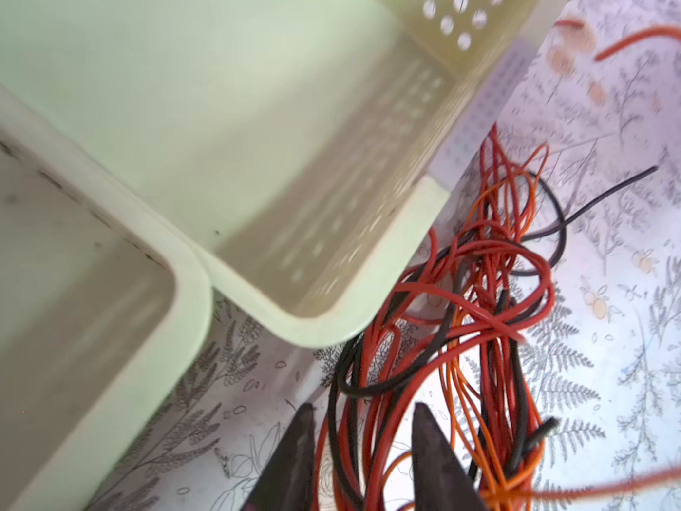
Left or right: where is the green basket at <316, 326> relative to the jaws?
Left.
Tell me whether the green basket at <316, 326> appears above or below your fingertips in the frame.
Above.
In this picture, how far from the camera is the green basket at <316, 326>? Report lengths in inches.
3.5 inches.
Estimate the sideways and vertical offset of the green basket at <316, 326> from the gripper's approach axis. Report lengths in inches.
0.5 inches left, then 1.1 inches up.
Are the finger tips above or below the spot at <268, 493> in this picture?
Above.
